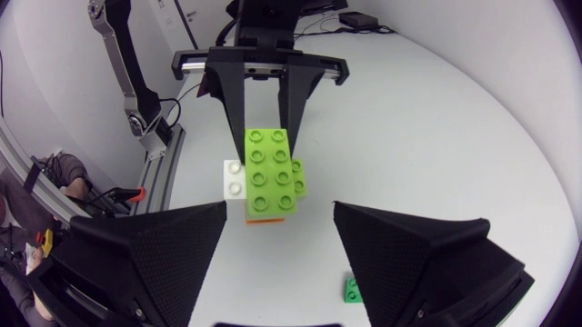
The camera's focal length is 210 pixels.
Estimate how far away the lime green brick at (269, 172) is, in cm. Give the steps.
True size ≈ 2.9 cm
Opposite edges: (246, 174), (292, 172)
Apparent size = √((292 − 246)² + (174 − 172)²) = 46 px
Depth = focal length × true size / apparent size = 210 × 2.9 / 46 = 13.2 cm
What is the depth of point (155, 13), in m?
1.82
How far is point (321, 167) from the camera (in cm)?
34.3
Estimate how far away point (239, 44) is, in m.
0.15
